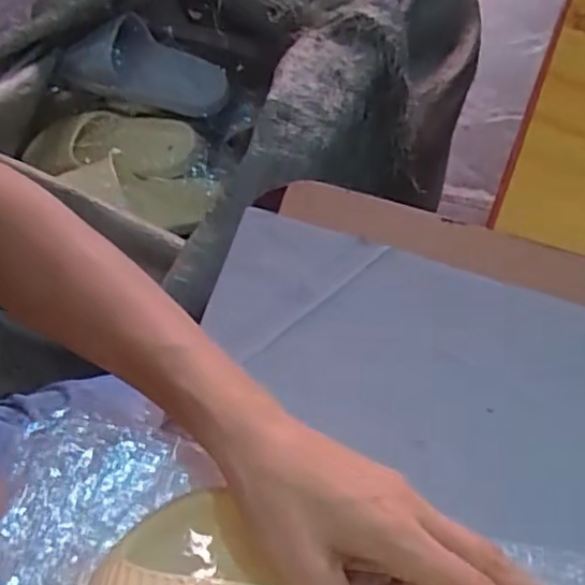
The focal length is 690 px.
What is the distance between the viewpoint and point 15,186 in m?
0.375

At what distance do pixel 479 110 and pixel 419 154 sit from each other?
0.735 meters

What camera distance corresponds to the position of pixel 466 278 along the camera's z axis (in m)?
0.427

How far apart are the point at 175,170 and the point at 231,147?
0.427 feet

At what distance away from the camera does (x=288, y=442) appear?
1.034 feet

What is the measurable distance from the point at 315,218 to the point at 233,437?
0.186 m

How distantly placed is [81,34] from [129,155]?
0.617 ft

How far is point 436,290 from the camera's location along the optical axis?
0.426 meters

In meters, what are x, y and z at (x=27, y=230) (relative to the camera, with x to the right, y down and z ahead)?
(-0.138, -0.032, 0.360)

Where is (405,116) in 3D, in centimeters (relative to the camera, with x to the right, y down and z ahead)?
(13.0, -20.3, 79.9)

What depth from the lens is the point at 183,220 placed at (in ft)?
2.887

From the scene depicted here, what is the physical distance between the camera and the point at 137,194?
917mm

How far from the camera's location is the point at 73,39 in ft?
3.158

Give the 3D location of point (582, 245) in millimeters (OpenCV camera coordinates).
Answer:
(199, -32, 476)

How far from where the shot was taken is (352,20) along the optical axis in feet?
2.581

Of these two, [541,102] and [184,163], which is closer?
[541,102]

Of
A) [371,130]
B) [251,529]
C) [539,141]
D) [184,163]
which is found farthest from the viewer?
[184,163]

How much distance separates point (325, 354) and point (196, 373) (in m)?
0.102

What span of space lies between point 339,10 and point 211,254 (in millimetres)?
341

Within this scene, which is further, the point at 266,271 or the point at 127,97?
the point at 127,97

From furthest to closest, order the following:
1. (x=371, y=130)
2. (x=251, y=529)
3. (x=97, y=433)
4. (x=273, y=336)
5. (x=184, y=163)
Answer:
1. (x=184, y=163)
2. (x=371, y=130)
3. (x=273, y=336)
4. (x=97, y=433)
5. (x=251, y=529)

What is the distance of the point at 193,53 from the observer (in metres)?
1.026

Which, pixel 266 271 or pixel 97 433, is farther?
pixel 266 271
